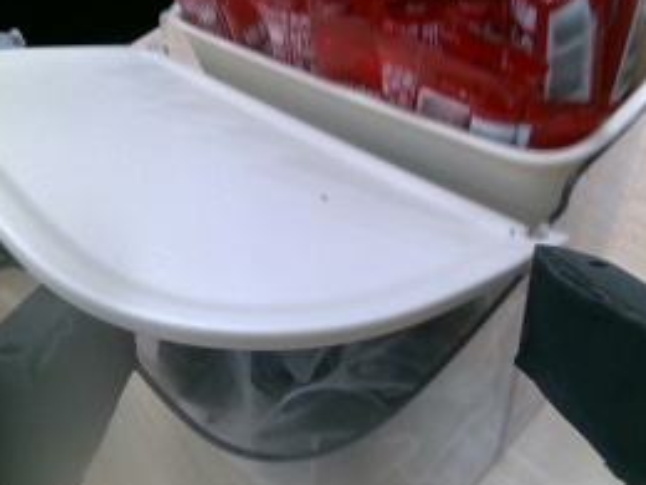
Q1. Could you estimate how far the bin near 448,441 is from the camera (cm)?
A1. 14.7 cm

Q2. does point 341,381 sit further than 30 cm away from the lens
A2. Nope

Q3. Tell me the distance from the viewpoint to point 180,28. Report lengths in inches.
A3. 7.5 in

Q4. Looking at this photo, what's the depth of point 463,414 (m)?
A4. 0.144 m

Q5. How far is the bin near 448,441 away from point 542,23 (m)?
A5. 0.104 m

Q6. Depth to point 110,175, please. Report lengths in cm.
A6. 12.7 cm

